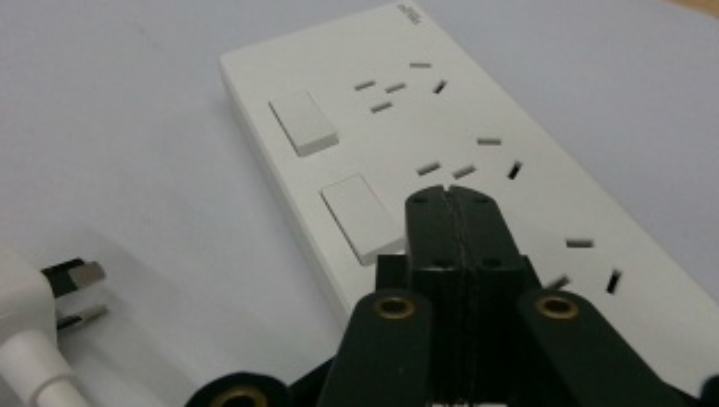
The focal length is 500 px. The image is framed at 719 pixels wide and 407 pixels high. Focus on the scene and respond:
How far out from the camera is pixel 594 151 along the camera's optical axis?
0.183m

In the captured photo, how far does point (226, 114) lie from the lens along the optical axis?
20.5 centimetres

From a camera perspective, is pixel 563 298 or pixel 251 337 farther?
pixel 251 337

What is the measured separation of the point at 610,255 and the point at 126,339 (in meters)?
0.140

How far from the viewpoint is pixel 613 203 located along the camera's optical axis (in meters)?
0.140

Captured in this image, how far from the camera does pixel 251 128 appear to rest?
6.65 inches

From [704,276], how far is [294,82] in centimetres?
15.2

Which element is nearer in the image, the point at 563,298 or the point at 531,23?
the point at 563,298

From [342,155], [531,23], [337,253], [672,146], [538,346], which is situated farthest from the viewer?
[531,23]

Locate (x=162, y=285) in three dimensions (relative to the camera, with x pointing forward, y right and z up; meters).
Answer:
(0.161, -0.061, -0.026)

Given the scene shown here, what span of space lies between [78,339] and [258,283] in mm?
53

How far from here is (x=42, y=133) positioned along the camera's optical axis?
0.203 m

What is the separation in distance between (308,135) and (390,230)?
1.73 inches

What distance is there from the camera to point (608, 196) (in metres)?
0.141

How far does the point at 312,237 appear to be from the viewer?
14.0 cm

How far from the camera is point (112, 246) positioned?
0.170 meters

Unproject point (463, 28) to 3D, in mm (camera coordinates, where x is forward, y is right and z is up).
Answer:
(232, 50, 84)

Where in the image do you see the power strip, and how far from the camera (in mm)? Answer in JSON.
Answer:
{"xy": [458, 162], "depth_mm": 152}
